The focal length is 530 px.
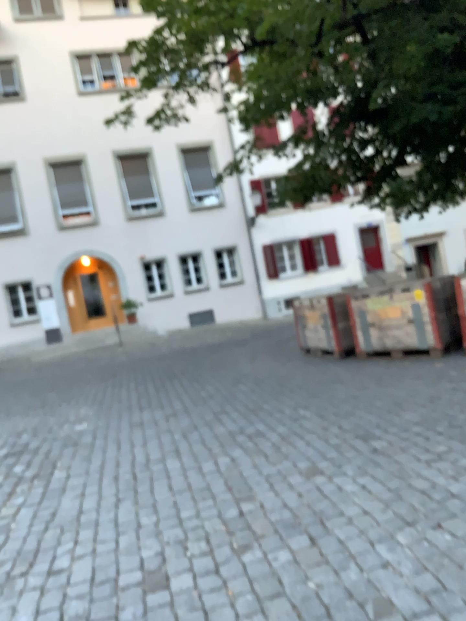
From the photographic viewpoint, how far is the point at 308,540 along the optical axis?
2619 mm

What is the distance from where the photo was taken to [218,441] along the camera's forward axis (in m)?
4.53

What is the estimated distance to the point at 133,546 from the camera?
2.86 m

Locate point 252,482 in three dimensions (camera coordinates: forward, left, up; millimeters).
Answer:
(3480, -136, -1183)

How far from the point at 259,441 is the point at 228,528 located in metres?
1.49

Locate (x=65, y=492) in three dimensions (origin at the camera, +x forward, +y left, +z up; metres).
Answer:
(3.85, 1.22, -1.38)

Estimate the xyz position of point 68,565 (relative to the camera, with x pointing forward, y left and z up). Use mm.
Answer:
(2768, 861, -1375)

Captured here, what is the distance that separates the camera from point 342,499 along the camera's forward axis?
9.90ft

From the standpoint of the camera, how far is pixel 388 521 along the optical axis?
2.69 meters

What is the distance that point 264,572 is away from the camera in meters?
2.41

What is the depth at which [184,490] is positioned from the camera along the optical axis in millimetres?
3539

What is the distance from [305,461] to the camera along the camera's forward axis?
373 cm

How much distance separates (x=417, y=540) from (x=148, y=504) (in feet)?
5.53

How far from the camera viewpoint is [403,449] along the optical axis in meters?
3.67
